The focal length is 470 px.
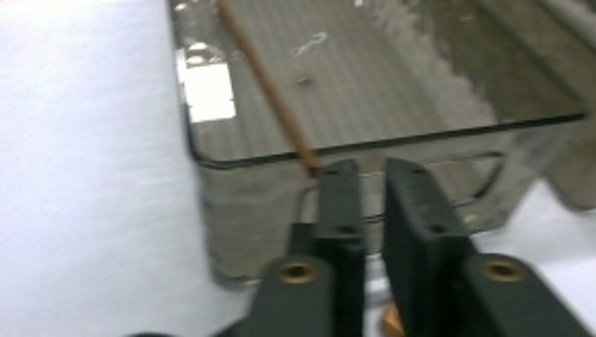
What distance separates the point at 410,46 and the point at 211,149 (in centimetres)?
15.0

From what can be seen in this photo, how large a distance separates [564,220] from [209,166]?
0.194 meters

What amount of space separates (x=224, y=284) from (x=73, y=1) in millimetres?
260

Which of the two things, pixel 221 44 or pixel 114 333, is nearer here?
pixel 114 333

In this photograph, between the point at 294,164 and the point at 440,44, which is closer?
the point at 294,164

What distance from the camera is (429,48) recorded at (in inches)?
11.11

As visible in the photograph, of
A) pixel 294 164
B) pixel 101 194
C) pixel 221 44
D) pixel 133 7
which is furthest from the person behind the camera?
pixel 133 7

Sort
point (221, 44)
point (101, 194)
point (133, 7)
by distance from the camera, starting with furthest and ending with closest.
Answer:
point (133, 7) > point (221, 44) > point (101, 194)

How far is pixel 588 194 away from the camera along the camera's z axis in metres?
0.230

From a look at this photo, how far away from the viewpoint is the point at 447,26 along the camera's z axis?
0.863 ft

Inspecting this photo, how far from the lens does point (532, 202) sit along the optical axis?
24.3cm

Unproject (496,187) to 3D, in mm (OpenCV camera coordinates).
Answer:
(86, 8, 195)

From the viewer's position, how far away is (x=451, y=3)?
256 mm

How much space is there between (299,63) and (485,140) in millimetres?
171

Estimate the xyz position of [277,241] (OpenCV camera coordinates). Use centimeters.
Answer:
(-0.7, 2.8, 18.3)

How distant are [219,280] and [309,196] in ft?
0.200

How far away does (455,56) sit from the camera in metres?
0.258

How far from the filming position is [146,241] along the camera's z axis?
0.213 meters

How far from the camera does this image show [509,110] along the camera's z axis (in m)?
0.219

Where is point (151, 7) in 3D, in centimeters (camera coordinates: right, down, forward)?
(-10.7, -11.9, 35.0)

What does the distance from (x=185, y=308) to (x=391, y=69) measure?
20.3cm

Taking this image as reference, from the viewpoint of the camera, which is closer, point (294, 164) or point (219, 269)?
point (294, 164)

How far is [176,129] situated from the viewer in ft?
0.865
